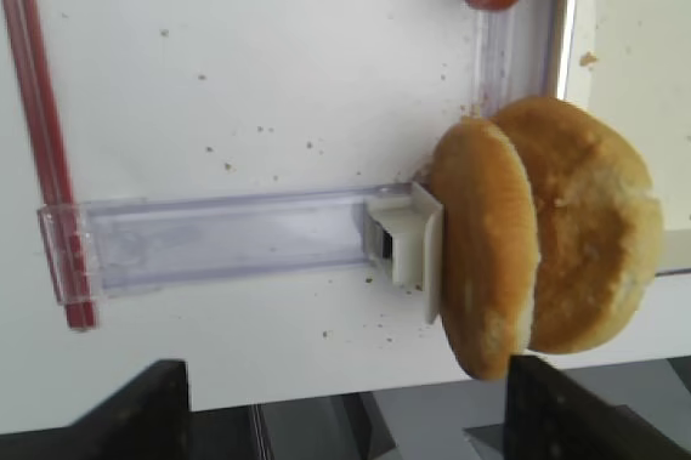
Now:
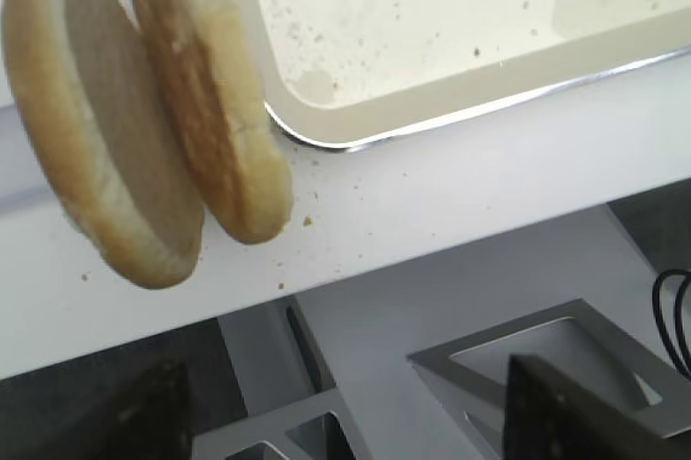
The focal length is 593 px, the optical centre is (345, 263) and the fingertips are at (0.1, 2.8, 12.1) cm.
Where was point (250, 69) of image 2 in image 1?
[657, 246]
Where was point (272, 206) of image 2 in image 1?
[605, 336]
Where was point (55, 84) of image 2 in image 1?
[527, 236]
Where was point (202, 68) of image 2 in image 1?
[596, 230]
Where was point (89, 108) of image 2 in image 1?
[539, 254]
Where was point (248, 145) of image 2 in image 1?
[627, 295]
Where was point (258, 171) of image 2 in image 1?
[621, 314]
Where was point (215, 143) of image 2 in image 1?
[563, 277]
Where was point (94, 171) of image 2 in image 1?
[525, 298]
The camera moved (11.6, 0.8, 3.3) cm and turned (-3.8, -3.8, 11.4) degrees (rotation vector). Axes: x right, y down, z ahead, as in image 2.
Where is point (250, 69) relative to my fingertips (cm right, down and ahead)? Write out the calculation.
In image 1: (657, 246)
Lens distortion: small
Corrected for the turn = (657, 246) rotated by (3.8, 3.8, -11.4) degrees = (697, 137)
Disparity in x = 697 − 250 = 447 px
Pixels from centre = 697 − 345 = 352 px
Depth = (focal length × move right − pixels from centre × move ahead) ÷ disparity = (593 × 11.6 − 352 × 3.3) ÷ 447 = (6878.8 − 1161.6) ÷ 447 = 5717.2 ÷ 447 = 12.8 cm
Right of the camera = (x − centre x) × depth ÷ focal length = (250 − 345) × 12.8 ÷ 593 = -2.1 cm
Down from the camera = (y − centre y) × depth ÷ focal length = (69 − 263) × 12.8 ÷ 593 = -4.2 cm
Offset = (right, down, depth) − fingertips = (-2.1, -4.2, 12.8) − (0.1, 2.8, 12.1) = (-2.2, -7.0, 0.7) cm
Would the fingertips close on that exact spot? no
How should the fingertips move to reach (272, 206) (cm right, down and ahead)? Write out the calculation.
In image 1: (605, 336)
Lens distortion: small
Corrected for the turn = (605, 336) rotated by (3.8, 3.8, -11.4) degrees = (658, 240)
Disparity in x = 658 − 272 = 386 px
Pixels from centre = 658 − 345 = 313 px
Depth = (focal length × move right − pixels from centre × move ahead) ÷ disparity = (593 × 11.6 − 313 × 3.3) ÷ 386 = (6878.8 − 1032.9) ÷ 386 = 5845.9 ÷ 386 = 15.1 cm
Right of the camera = (x − centre x) × depth ÷ focal length = (272 − 345) × 15.1 ÷ 593 = -1.9 cm
Down from the camera = (y − centre y) × depth ÷ focal length = (206 − 263) × 15.1 ÷ 593 = -1.5 cm
Offset = (right, down, depth) − fingertips = (-1.9, -1.5, 15.1) − (0.1, 2.8, 12.1) = (-2.0, -4.3, 3.0) cm
Would the fingertips close on that exact spot? no
